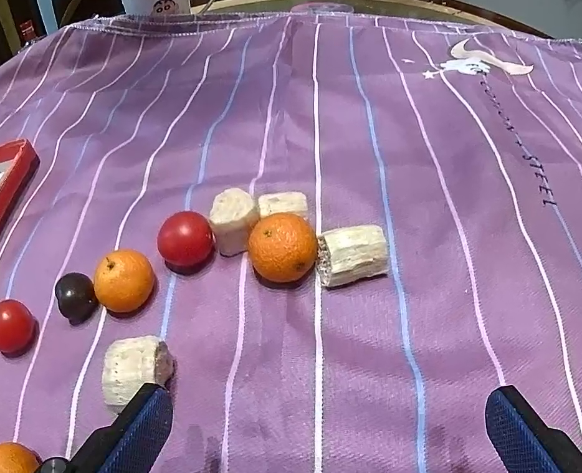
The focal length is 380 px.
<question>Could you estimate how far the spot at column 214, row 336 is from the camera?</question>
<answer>approximately 18.6 cm</answer>
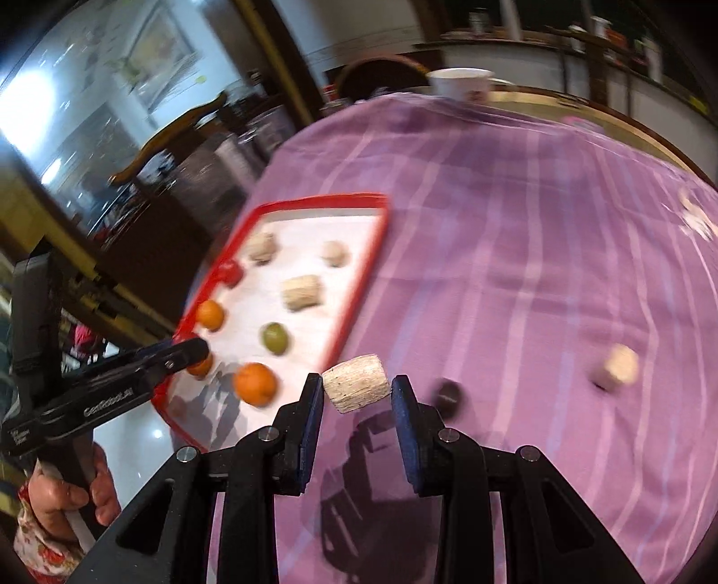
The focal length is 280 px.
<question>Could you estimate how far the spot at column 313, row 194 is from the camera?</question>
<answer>approximately 33.9 cm</answer>
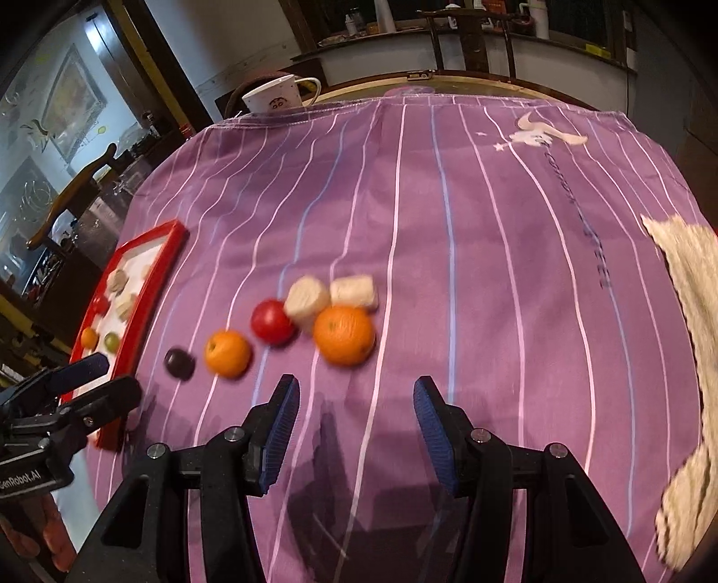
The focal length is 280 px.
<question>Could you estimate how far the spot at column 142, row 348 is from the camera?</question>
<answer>approximately 23.5 cm</answer>
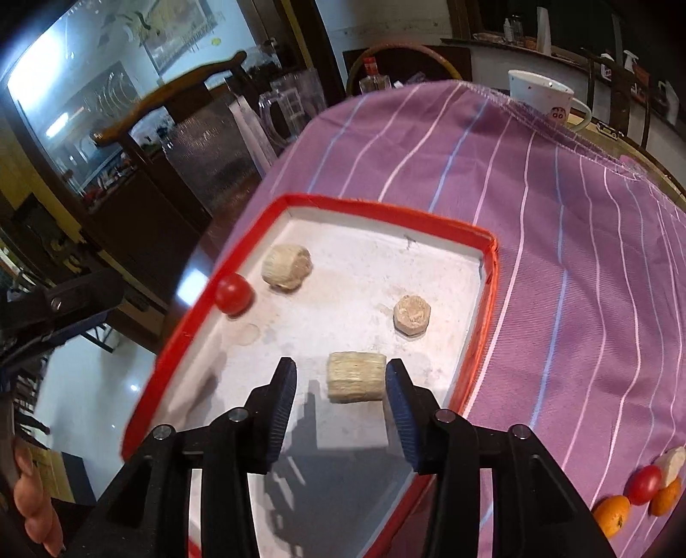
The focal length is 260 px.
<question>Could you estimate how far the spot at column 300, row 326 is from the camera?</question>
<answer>approximately 19.2 cm</answer>
